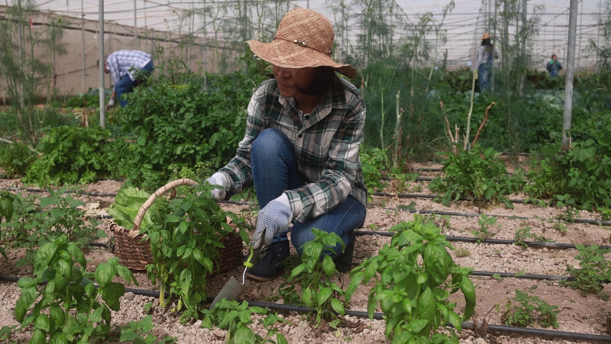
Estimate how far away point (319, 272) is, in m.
2.020
